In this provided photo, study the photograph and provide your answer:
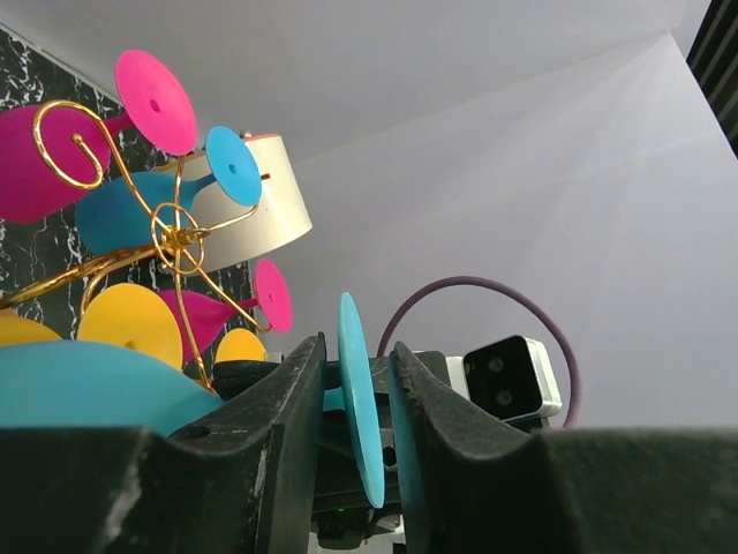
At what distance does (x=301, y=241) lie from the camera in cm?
105.5

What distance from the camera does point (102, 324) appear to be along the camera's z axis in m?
0.23

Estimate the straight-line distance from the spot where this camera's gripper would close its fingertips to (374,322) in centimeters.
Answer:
79.8

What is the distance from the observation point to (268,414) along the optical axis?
0.254ft

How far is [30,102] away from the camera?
617mm

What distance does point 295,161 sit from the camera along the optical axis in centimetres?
110.9

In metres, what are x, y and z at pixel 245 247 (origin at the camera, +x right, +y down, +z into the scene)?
(-0.175, -0.049, 0.684)

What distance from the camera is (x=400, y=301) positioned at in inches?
36.60

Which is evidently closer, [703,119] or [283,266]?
[703,119]

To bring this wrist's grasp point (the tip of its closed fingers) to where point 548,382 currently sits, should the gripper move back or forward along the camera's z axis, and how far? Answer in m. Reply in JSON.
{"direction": "forward", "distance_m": 0.083}

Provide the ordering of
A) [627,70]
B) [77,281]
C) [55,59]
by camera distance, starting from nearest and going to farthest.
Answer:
[77,281]
[55,59]
[627,70]

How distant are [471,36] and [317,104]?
0.32 meters

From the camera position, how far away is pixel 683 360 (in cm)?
71.5

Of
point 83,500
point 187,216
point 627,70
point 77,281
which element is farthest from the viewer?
point 627,70

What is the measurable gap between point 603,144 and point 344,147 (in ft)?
1.82

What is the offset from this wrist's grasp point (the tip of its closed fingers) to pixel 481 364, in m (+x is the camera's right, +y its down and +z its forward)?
(0.069, 0.028, 0.100)

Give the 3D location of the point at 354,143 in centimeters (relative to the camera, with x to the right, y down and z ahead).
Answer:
(-1.4, -32.3, 106.8)

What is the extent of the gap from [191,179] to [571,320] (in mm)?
667

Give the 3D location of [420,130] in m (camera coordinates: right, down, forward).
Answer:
(0.134, -0.335, 1.011)

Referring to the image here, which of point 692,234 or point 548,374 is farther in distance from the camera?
point 692,234

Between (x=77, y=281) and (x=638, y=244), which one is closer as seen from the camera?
(x=77, y=281)

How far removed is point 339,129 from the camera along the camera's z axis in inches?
40.39

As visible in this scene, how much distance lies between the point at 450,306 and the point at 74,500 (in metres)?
0.88

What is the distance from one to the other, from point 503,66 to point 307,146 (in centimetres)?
45.9

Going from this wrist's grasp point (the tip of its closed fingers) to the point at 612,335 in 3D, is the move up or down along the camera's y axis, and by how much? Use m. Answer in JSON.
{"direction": "down", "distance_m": 0.075}

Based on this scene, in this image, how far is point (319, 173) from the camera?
108.5 cm

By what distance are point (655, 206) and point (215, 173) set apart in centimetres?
74.8
